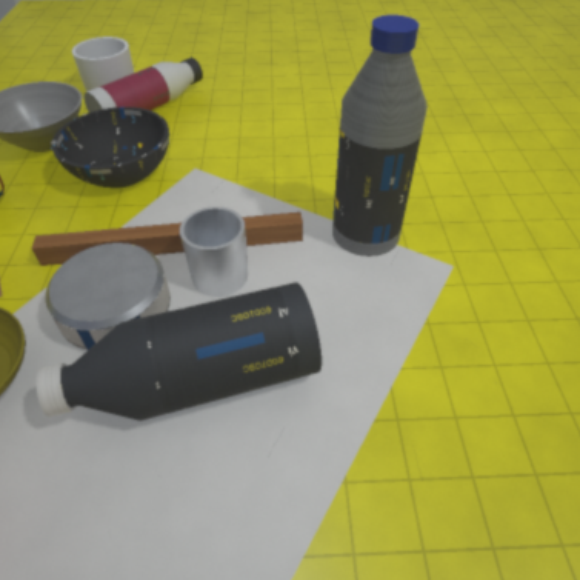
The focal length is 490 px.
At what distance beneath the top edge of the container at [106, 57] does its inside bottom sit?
~2.0 inches
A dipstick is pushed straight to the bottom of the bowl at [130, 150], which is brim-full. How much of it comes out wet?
~1.6 inches
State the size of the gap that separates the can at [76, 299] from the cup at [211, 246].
~0.7 inches
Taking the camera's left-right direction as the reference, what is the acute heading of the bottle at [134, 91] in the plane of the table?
~47°
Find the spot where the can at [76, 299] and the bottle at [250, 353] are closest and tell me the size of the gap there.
~0.4 inches
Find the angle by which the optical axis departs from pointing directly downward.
~41°
